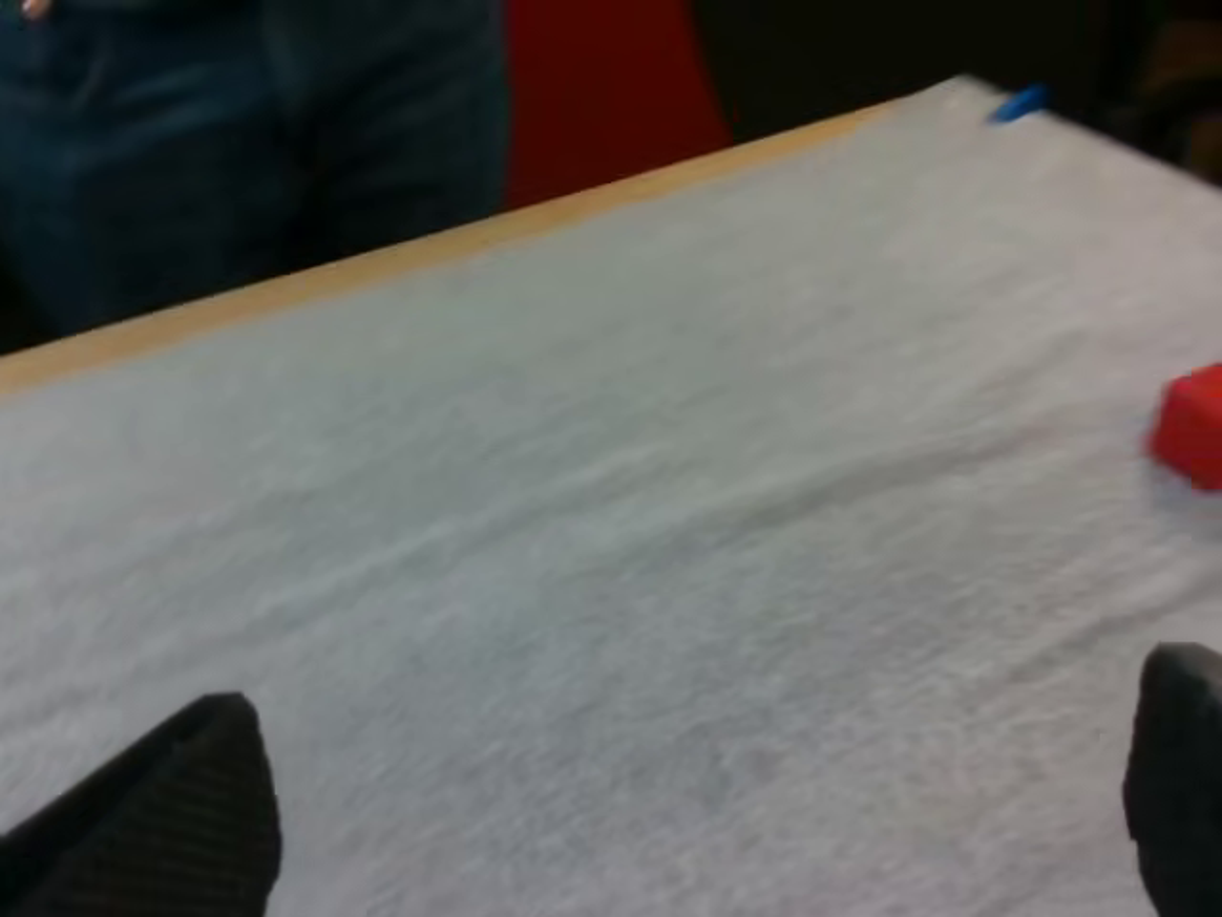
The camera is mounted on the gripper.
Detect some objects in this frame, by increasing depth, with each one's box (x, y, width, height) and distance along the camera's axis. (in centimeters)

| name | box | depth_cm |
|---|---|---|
| white tablecloth | [0, 82, 1222, 835] | 51.5 |
| blue tape | [989, 84, 59, 40] | 87.4 |

